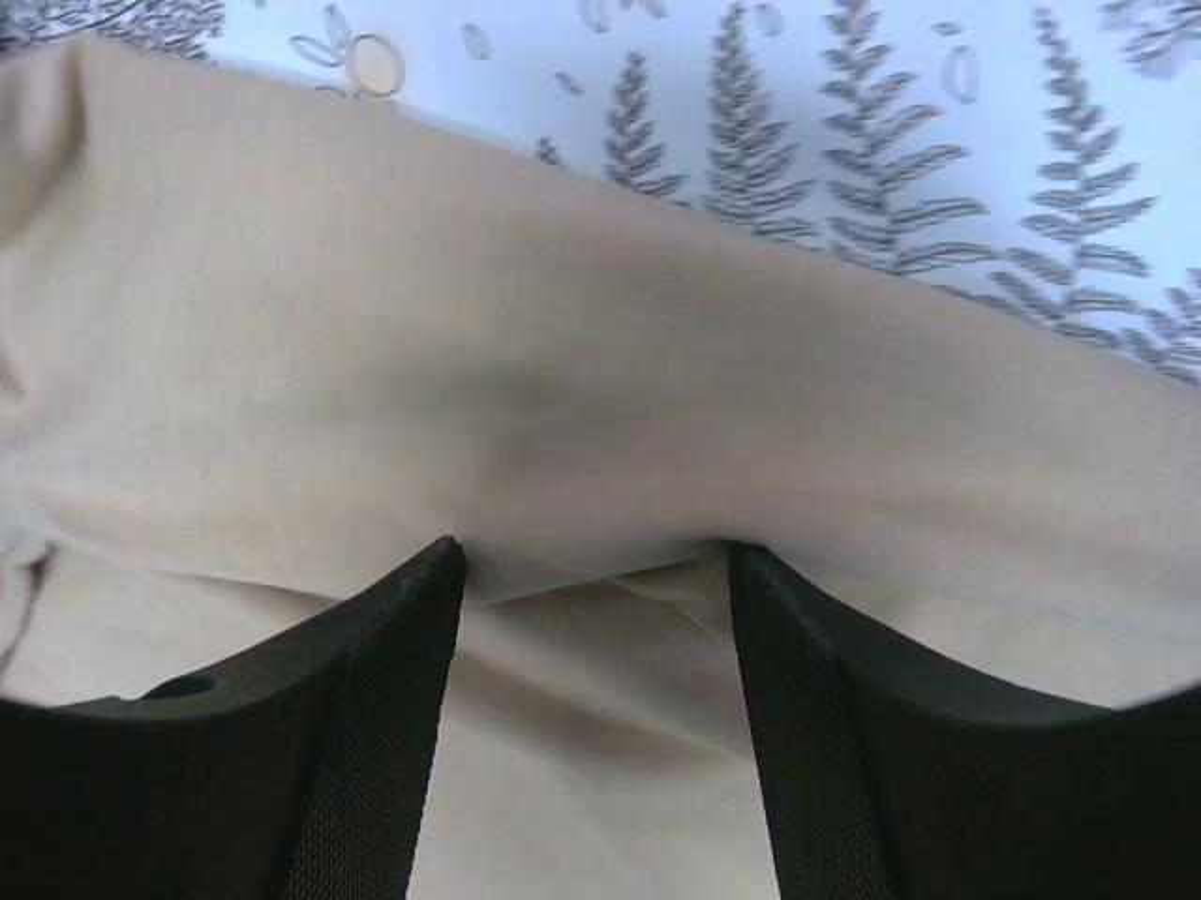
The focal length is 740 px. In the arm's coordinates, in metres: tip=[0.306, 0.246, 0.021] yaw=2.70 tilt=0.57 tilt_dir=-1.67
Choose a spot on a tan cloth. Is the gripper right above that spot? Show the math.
Tan cloth: pixel (319, 336)
Spot straight below the gripper: (594, 553)
Gap right in the picture ~ -0.053 m
Gap up in the picture ~ 0.042 m
Picture right, in the arm's axes = (cos(yaw), sin(yaw)) = (cos(2.70), sin(2.70)) = (-0.904, 0.427)
Picture up, in the arm's axes = (-sin(yaw), cos(yaw)) = (-0.427, -0.904)
Move = gap right * picture right + gap up * picture up = -0.053 * (-0.904, 0.427) + 0.042 * (-0.427, -0.904) = (0.030, -0.061) m
Goal = tip + move = (0.306, 0.246) + (0.030, -0.061) = (0.336, 0.185) m
Distance to move = sqrt(0.030**2 + (-0.061)**2) = 0.068 m
Lined up (within 0.02 m)? 0.068 >= 0.02, so no
